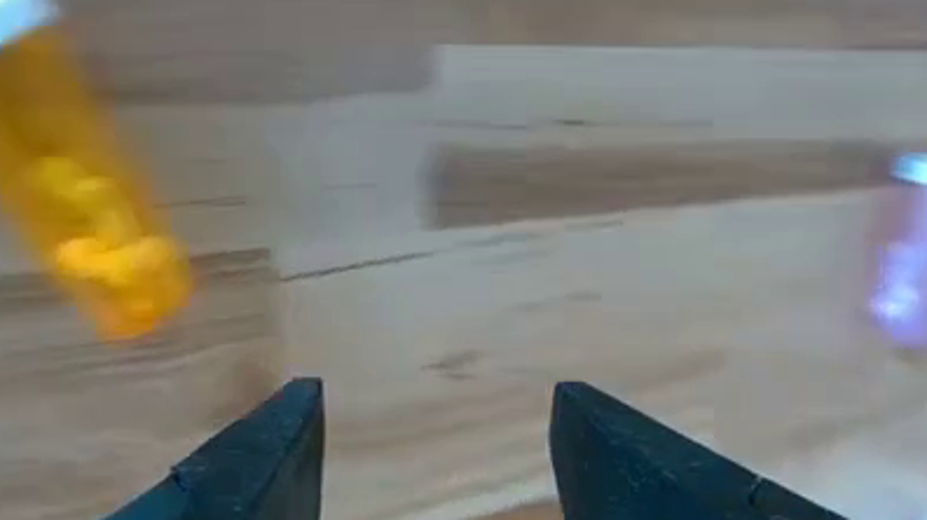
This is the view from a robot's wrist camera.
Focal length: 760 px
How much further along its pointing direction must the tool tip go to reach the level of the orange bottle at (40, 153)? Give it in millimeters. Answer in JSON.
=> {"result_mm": 45}
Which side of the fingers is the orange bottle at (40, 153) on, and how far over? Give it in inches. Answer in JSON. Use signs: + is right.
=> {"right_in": -2.9}
